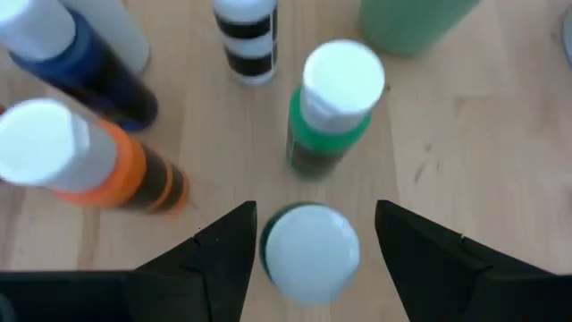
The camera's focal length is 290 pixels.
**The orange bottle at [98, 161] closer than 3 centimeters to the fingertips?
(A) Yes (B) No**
B

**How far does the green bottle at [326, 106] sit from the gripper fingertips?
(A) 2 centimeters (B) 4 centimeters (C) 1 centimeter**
B

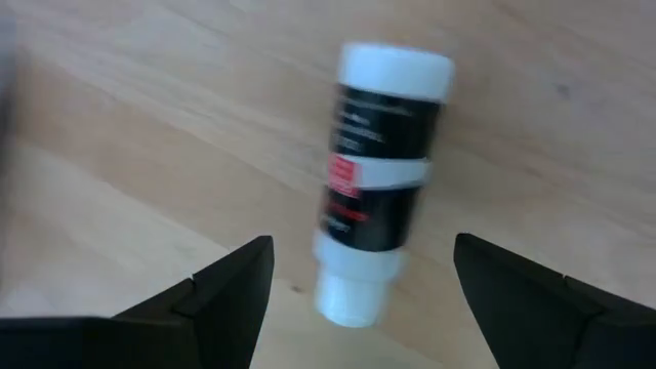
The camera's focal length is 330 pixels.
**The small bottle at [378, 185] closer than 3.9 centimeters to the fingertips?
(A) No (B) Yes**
B

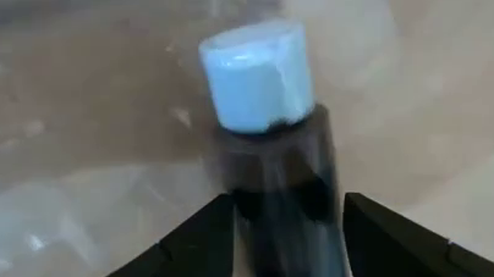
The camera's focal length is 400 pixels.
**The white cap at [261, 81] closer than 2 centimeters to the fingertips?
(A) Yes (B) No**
B

